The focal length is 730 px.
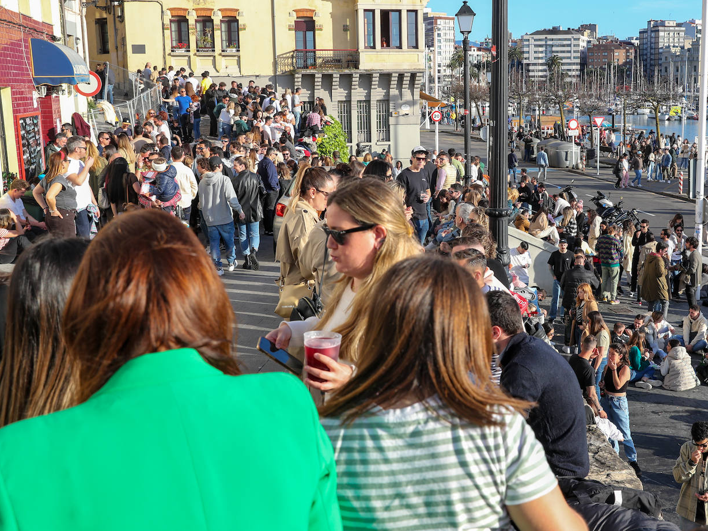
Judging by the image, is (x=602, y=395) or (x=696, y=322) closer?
(x=602, y=395)

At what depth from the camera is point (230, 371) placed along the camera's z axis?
1.66 meters

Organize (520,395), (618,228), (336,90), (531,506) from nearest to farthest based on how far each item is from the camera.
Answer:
1. (531,506)
2. (520,395)
3. (618,228)
4. (336,90)

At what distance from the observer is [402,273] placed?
80.2 inches

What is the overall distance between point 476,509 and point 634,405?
997cm

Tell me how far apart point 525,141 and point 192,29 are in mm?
23810

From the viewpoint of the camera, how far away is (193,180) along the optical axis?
11.0 meters

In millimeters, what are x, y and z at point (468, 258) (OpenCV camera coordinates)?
(797, -46, 5115)

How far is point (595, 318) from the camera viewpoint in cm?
1065

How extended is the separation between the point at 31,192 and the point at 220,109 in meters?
13.7

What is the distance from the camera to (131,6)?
36342 millimetres

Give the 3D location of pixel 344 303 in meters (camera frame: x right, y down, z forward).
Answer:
(-0.04, 0.18, 3.48)

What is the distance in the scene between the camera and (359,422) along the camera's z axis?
6.38ft

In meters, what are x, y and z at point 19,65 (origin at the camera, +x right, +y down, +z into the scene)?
(-6.67, -3.99, 14.69)

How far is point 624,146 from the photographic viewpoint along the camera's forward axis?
47.0 m

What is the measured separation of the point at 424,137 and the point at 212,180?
166ft

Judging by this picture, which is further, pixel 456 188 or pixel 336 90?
pixel 336 90

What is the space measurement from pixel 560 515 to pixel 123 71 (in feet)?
111

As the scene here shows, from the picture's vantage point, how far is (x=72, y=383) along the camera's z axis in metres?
2.00

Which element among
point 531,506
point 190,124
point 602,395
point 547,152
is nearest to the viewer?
point 531,506

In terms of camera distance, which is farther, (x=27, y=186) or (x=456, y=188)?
(x=456, y=188)

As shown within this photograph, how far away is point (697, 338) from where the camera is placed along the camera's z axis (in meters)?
13.5

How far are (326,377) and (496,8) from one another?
5.64 metres
